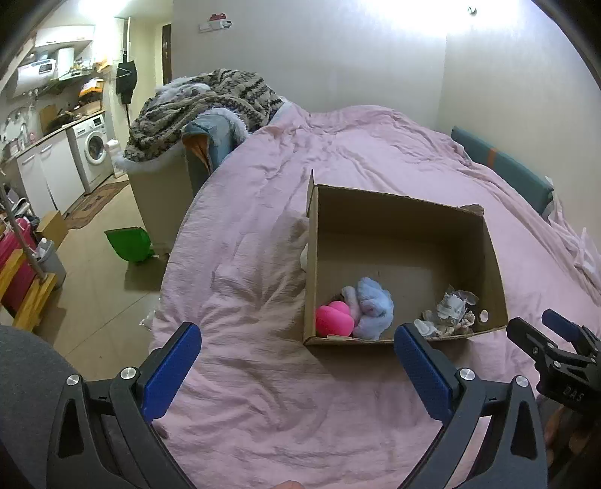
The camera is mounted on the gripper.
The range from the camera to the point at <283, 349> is 10.6 inches.
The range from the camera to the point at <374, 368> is 10.1 inches.
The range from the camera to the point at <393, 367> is 10.2 inches.
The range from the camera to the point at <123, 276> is 37.5 inches.
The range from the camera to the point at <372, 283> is 11.5 inches.
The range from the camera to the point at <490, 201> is 27.5 inches.
